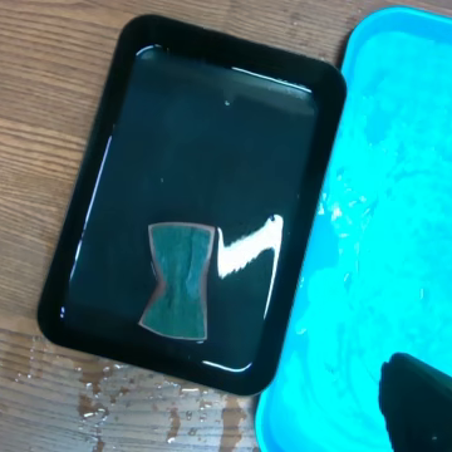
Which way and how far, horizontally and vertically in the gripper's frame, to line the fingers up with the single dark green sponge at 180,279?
0.004m to the left and 0.106m down

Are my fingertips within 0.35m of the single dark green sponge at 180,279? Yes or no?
Yes

